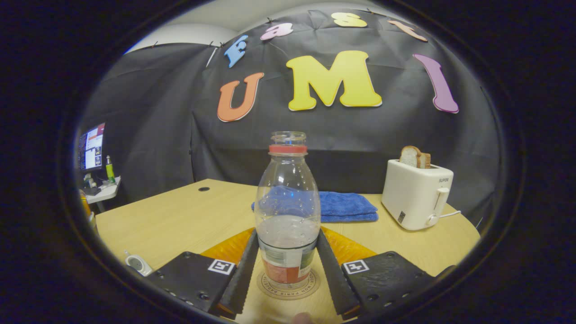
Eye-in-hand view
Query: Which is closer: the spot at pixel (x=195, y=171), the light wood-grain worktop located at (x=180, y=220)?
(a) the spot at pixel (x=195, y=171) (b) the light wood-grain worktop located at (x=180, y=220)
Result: b
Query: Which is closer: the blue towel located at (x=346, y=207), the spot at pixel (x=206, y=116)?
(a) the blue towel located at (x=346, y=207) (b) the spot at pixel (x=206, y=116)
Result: a
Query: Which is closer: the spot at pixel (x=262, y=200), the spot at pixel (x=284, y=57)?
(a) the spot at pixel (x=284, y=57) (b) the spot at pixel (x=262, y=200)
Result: b
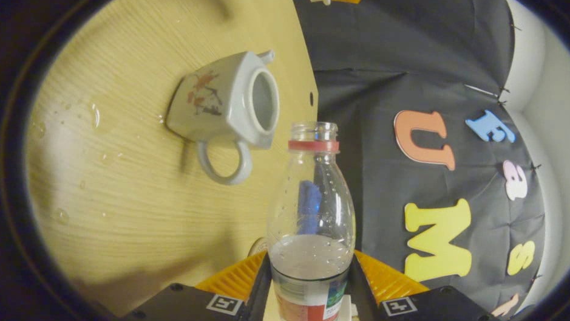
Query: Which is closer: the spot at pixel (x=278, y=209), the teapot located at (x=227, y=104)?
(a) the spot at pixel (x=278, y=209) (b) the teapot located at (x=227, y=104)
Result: b
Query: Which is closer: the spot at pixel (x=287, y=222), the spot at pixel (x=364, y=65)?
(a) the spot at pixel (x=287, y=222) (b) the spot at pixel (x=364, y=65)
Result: a
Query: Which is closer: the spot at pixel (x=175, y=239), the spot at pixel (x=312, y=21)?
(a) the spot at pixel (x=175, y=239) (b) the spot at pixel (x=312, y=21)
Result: a
